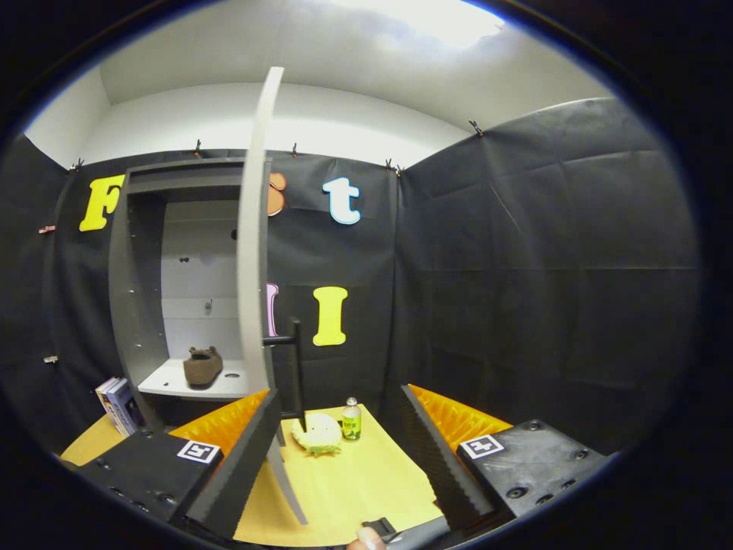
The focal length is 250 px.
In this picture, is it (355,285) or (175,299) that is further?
(355,285)

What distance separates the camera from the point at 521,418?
525mm

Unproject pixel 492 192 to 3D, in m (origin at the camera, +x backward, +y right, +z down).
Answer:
(-0.725, 0.431, -0.317)

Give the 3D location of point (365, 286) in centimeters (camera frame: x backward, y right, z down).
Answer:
(-116.0, -0.5, 5.8)

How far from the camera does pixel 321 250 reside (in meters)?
1.093

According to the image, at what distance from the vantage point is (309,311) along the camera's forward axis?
3.482ft

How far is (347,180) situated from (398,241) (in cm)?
42.9

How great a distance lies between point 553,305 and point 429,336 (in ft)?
1.839

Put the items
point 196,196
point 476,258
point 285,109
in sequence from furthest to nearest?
point 285,109 → point 476,258 → point 196,196

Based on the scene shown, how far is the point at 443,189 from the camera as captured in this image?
0.947 m

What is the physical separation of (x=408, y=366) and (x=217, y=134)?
1.665 meters

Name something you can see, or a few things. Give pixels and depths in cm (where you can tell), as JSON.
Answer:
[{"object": "white shelf", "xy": [174, 383], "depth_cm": 41.9}, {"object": "grey shoe cabinet", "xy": [139, 305], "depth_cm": 44.3}, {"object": "brown shoe", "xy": [201, 365], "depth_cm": 46.0}, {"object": "small green bottle", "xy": [351, 420], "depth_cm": 62.1}, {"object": "yellow tabletop", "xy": [350, 480]}, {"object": "dark bar handle", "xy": [297, 371]}]

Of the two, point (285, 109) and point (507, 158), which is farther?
point (285, 109)

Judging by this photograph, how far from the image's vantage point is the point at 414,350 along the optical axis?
3.522 feet

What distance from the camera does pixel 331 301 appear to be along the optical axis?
1.099 m

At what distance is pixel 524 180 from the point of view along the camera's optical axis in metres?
0.604

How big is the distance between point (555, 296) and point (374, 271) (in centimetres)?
80.7

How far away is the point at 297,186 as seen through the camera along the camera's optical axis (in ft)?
3.518
